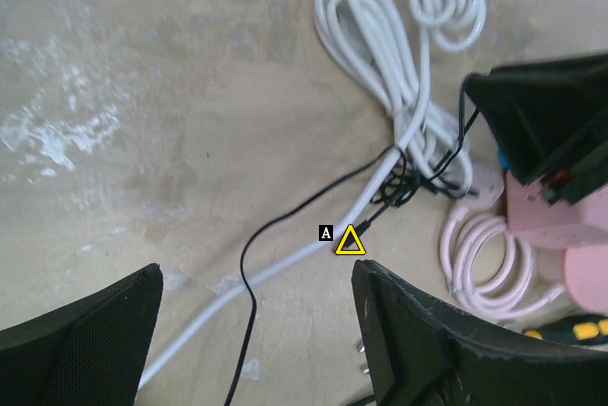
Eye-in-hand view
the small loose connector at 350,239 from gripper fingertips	14.9 centimetres
